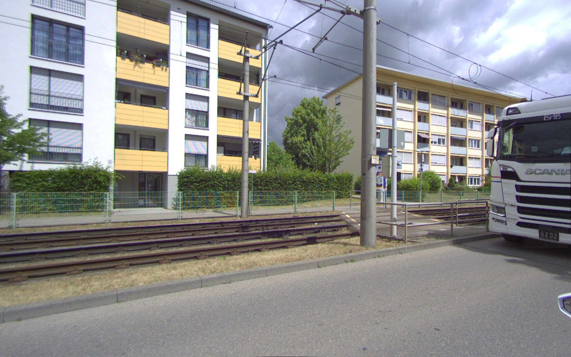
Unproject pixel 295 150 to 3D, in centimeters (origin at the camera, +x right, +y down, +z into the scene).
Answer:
(131, -482, 4904)

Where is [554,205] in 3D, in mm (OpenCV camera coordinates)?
(5769, 521, 6324)

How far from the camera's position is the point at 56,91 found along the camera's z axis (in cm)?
1651

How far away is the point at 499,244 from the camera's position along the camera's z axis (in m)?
7.05

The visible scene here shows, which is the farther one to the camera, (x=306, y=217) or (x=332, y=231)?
(x=306, y=217)

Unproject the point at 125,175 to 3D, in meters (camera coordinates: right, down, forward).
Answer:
(-11.07, -0.34, 20.03)

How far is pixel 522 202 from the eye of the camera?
6.56 m

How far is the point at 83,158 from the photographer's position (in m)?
17.0

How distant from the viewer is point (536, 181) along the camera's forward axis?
6.36m

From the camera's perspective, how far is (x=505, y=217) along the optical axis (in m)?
7.05

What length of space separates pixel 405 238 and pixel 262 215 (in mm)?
7424

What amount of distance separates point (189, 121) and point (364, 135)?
16720 mm

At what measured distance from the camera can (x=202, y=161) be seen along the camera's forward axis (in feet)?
68.6

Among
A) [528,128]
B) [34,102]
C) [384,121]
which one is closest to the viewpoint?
[528,128]

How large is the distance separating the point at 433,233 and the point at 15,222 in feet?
42.7

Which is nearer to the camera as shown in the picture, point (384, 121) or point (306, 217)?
point (306, 217)

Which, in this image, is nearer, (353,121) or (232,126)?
(232,126)

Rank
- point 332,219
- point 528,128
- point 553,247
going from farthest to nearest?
point 332,219 > point 528,128 > point 553,247

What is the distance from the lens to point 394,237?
7.39 m

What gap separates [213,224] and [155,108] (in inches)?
460

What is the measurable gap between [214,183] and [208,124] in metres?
5.14

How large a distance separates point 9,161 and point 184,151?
8.95m

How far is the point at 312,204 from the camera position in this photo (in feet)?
60.4
